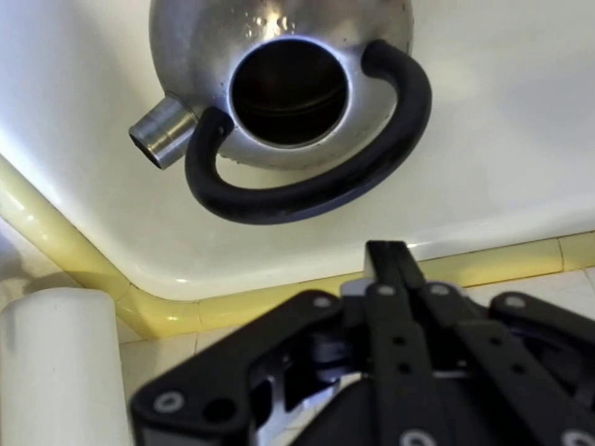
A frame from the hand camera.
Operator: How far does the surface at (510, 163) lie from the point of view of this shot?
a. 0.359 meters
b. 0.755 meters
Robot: a.
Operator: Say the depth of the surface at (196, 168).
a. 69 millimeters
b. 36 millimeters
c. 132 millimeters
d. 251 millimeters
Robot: d.
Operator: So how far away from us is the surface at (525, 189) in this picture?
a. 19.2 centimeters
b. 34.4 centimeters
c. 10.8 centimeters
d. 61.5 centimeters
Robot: b.
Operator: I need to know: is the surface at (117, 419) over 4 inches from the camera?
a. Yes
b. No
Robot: b.
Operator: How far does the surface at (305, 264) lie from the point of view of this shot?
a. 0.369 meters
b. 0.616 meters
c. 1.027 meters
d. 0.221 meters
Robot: a.
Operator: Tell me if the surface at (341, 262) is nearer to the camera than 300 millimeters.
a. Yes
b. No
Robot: b.
